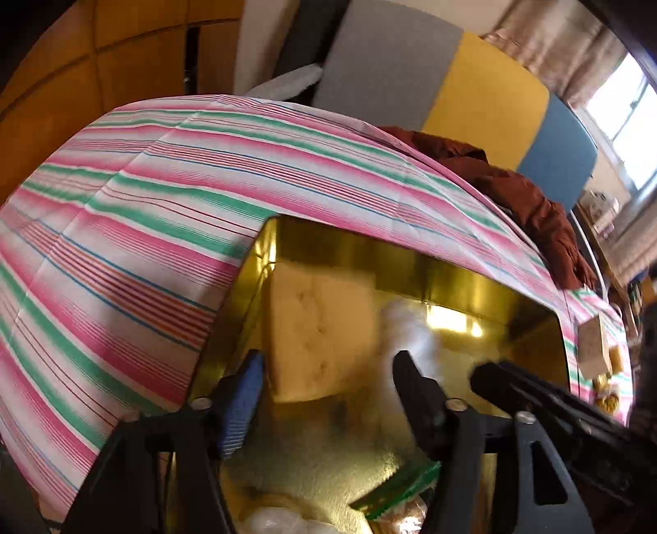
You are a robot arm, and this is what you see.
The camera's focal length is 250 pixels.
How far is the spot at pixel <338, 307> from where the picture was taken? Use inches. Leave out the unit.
5.9
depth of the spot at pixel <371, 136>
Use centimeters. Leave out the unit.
32.9
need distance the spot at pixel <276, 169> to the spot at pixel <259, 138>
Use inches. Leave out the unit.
3.0
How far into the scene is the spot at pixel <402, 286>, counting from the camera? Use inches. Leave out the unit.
7.4
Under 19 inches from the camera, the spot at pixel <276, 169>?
Yes.
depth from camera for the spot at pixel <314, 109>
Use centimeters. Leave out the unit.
34.4
